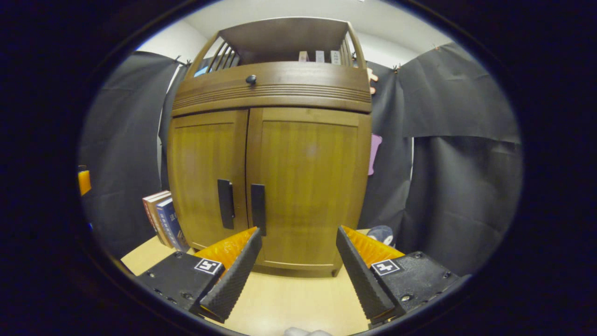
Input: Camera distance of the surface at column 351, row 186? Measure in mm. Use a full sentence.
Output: The surface at column 351, row 186 sits 324mm from the camera.
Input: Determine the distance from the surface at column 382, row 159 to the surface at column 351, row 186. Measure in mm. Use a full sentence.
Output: As the crow flies, the surface at column 382, row 159 to the surface at column 351, row 186 is 718mm.
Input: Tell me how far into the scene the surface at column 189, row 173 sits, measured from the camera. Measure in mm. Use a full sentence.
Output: The surface at column 189, row 173 has a depth from the camera of 335mm.
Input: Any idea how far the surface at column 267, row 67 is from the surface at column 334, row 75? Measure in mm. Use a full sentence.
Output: The straight-line distance between the surface at column 267, row 67 and the surface at column 334, row 75 is 168mm.
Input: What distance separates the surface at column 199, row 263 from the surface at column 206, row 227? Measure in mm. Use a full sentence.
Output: The distance from the surface at column 199, row 263 to the surface at column 206, row 227 is 410mm.
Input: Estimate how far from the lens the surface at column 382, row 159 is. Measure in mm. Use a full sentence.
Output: The estimated depth of the surface at column 382, row 159 from the camera is 882mm.
